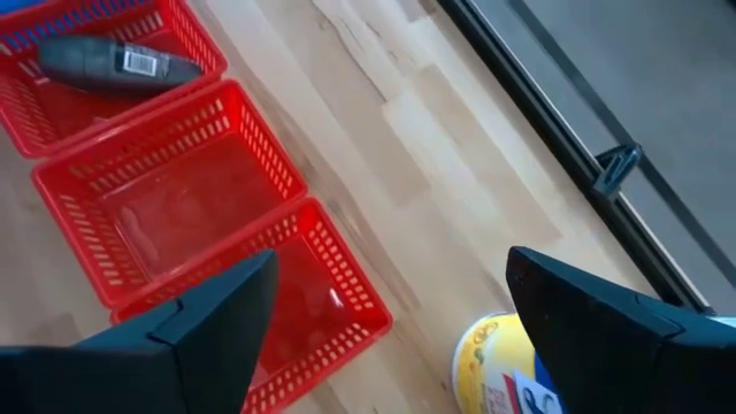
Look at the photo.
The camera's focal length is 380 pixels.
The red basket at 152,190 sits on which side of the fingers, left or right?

Left

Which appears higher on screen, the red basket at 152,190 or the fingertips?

The red basket at 152,190

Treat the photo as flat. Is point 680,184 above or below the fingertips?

Above

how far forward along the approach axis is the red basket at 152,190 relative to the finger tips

199 millimeters

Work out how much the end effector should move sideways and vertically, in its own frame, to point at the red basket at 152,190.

Left: 189 millimeters, down: 41 millimeters

